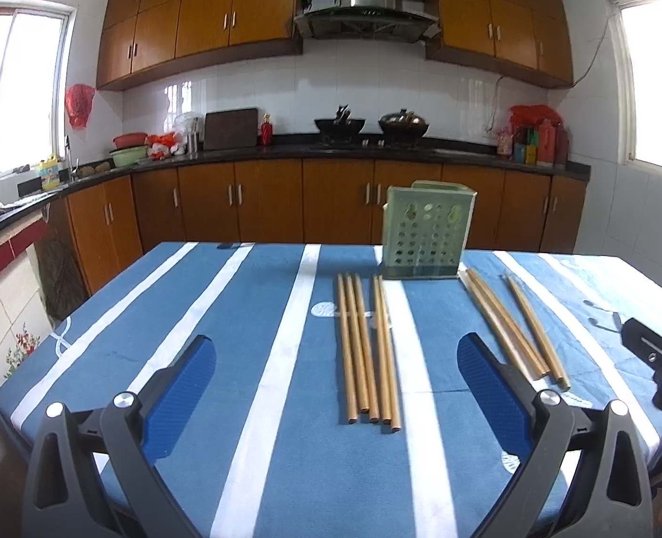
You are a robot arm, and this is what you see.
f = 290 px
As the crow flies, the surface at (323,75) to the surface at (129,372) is 2073 mm.
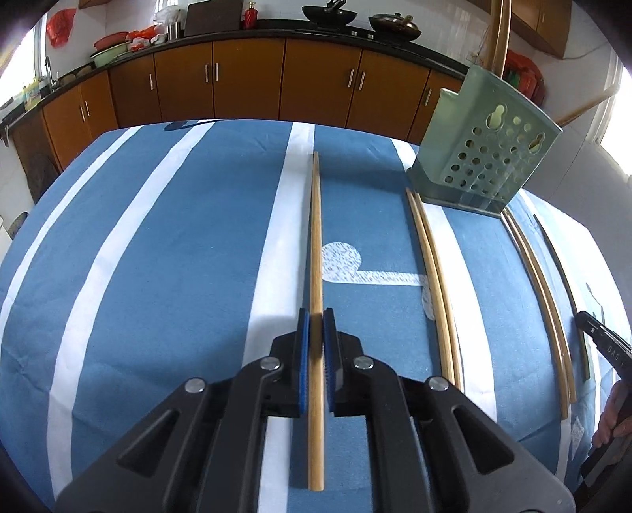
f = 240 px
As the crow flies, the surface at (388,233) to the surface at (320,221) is 53 mm.
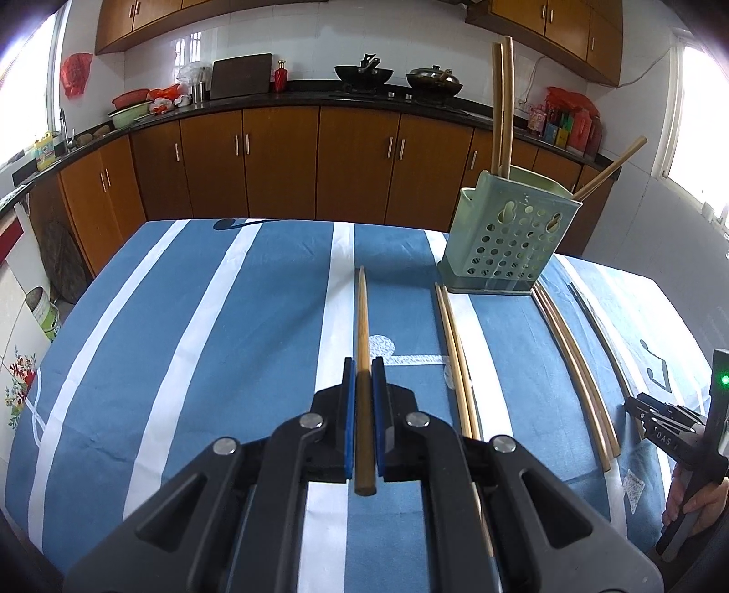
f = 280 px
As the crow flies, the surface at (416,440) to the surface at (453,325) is 207 mm.
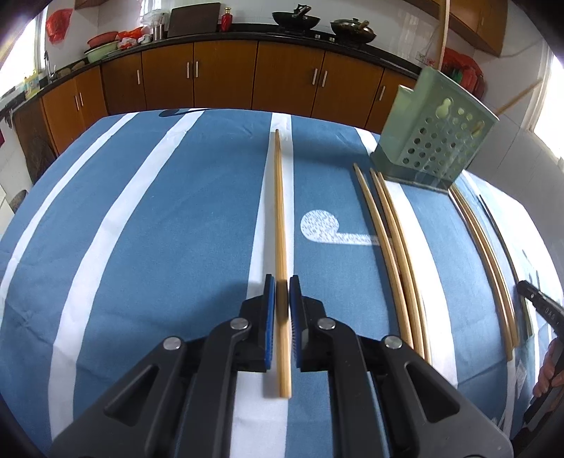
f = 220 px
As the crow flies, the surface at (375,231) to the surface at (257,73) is 1245 mm.
